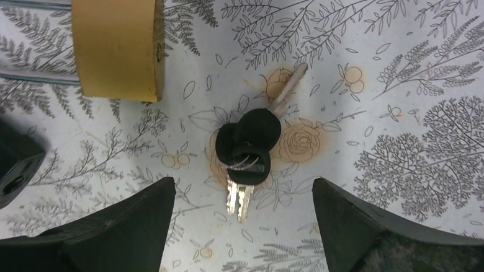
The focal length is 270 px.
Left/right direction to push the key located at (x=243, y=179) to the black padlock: left.
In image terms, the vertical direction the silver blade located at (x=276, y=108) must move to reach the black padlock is down.
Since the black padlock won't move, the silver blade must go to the left in the image to meet it.
